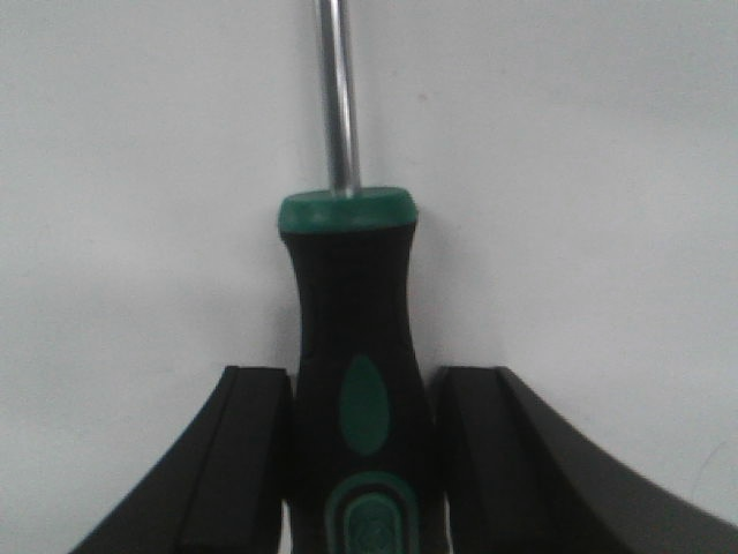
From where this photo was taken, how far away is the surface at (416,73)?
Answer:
0.116 m
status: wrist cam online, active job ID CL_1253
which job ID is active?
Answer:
The active job ID is CL_1253.
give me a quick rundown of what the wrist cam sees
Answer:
A tool that looks like a screwdriver, with a black and green handle and a silver shaft, lies on a plain whitish surface. Two dark gripper fingers come in from the bottom, one on each side of the handle. The shaft runs out of the top of the frame.
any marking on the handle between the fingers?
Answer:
Yes, there's a green teardrop-shaped inlay on it, with a rounded green outline nearer the butt end.
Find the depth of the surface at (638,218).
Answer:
0.129 m
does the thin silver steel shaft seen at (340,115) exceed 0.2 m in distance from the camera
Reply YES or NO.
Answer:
NO
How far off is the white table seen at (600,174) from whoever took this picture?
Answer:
0.131 m
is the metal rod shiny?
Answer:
Yes, the metal rod is shiny and catches the light.
